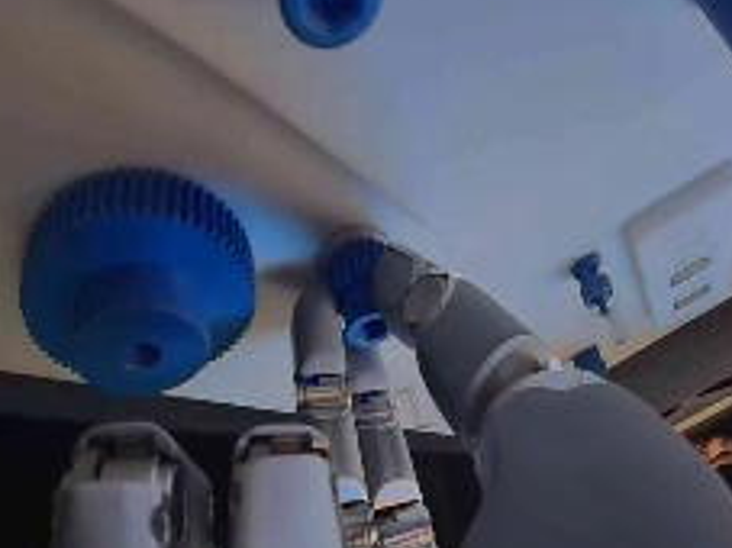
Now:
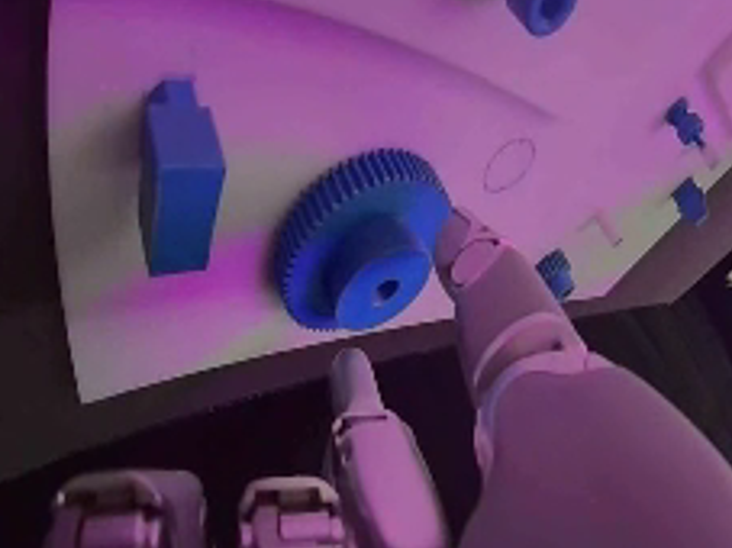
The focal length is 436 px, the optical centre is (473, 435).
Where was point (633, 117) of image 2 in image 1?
[530, 254]
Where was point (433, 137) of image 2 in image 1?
[236, 183]
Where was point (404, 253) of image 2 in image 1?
[168, 316]
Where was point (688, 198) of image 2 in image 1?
[585, 368]
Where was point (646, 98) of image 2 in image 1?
[550, 238]
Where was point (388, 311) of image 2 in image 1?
[150, 381]
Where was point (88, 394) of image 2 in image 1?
out of view
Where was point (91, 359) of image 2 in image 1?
out of view
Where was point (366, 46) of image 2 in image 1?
[136, 26]
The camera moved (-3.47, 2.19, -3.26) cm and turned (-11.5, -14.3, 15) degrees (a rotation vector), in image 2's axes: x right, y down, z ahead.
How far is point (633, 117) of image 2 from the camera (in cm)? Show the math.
Same point in image 1: (530, 254)
Lens distortion: too large to triangulate
Depth by eye ≈ 17.4 cm
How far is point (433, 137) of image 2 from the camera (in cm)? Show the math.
Same point in image 1: (236, 183)
Lens distortion: too large to triangulate
Depth by eye ≈ 12.4 cm
